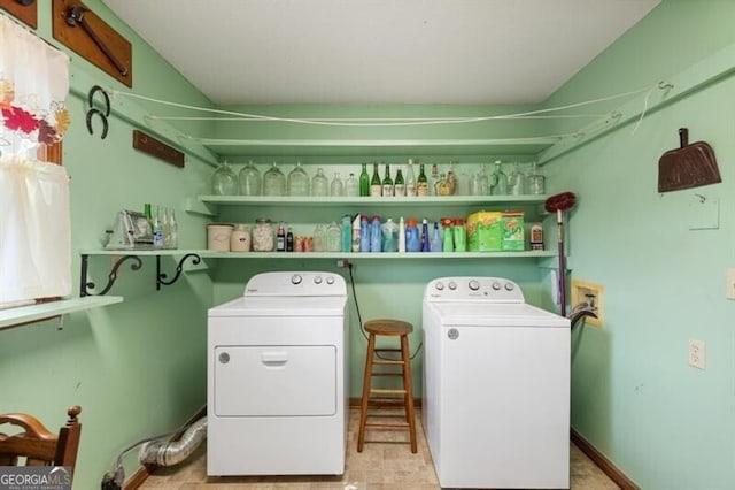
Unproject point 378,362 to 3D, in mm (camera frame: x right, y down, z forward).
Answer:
(68, 735, 2088)

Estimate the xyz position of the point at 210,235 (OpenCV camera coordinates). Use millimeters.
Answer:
(-1124, -70, 2396)

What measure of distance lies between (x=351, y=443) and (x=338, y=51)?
92.3 inches

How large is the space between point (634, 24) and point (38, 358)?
2963mm

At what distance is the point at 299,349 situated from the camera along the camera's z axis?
1.73 meters

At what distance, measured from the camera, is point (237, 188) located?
2.51m

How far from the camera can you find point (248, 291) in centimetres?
230

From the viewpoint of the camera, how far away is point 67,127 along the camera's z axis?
1277 mm

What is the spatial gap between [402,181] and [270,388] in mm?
1628

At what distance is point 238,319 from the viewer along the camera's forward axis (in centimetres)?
173

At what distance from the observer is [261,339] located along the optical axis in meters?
1.72

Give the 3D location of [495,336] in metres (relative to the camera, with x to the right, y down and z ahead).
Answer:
(0.64, 0.46, 1.67)

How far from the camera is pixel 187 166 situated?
7.22ft

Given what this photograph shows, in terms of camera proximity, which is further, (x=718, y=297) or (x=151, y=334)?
(x=151, y=334)

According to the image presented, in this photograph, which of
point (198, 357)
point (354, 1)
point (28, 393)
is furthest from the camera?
point (198, 357)

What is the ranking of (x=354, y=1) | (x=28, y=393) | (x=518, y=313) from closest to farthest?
(x=28, y=393) → (x=354, y=1) → (x=518, y=313)

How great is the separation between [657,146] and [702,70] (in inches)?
13.0

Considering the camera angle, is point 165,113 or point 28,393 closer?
point 28,393

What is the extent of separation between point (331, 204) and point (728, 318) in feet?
6.94

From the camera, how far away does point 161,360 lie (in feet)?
6.37

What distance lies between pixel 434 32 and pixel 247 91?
54.1 inches

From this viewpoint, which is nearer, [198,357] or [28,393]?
[28,393]

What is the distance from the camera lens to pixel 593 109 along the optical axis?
6.46 ft
